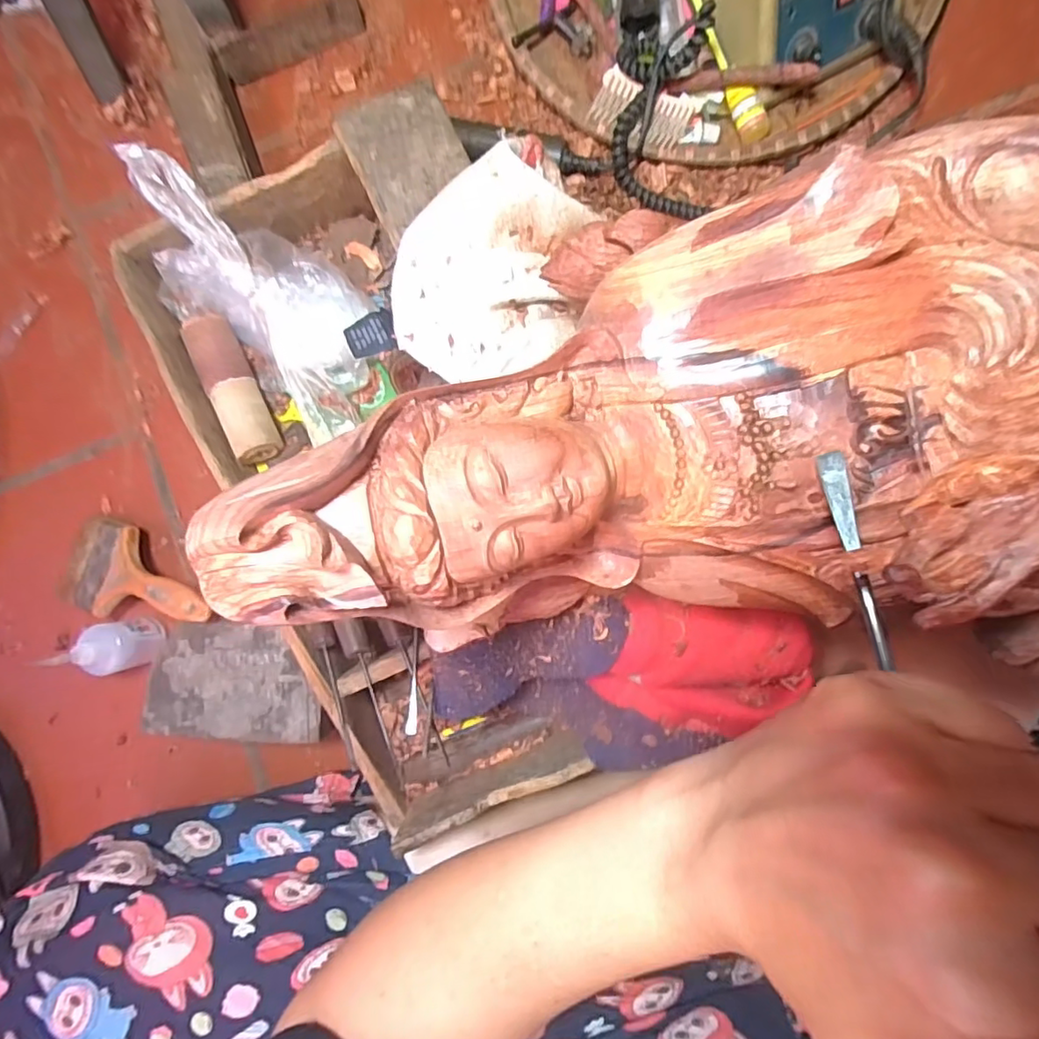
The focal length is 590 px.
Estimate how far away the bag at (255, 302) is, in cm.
37.0
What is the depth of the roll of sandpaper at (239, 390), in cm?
37.1
